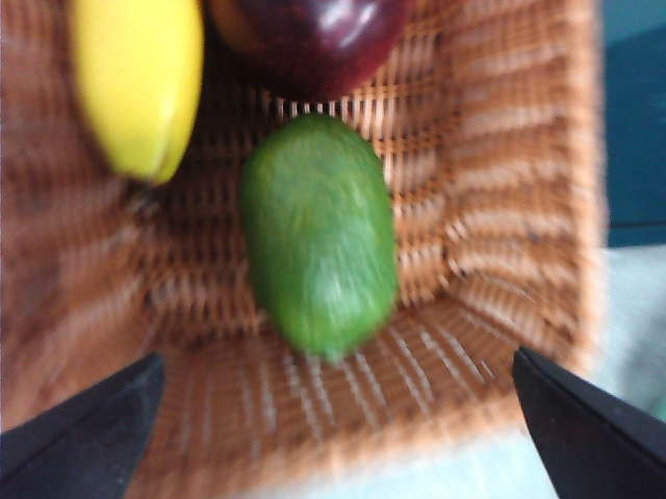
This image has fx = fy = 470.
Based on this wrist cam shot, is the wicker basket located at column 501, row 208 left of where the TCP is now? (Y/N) N.
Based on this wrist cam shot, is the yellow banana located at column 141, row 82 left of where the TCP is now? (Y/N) Y.
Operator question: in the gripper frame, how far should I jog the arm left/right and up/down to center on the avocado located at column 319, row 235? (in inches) 0.3 inches to the left, then 0.8 inches up.
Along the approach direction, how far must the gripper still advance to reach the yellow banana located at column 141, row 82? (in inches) 2.1 inches.
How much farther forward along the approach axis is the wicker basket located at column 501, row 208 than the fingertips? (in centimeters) 7.9 centimeters.
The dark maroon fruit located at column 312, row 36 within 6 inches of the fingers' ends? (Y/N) Y.
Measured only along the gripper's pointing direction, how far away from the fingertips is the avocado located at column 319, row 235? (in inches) 1.7 inches.
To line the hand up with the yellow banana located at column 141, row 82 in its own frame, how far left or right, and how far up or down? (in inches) 2.5 inches to the left, then 2.7 inches up.
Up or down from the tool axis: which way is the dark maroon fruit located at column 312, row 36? Up.
